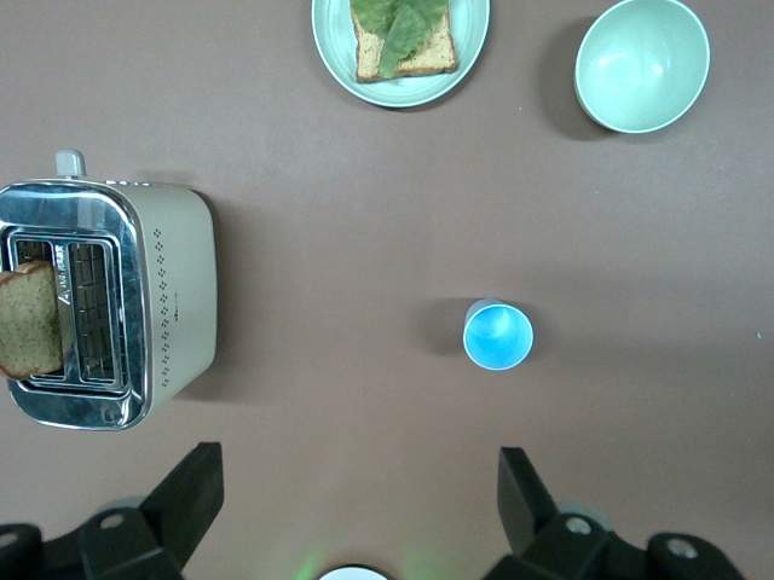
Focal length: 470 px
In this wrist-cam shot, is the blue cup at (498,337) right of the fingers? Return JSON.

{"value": true}

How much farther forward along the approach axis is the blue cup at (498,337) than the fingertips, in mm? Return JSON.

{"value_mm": 419}

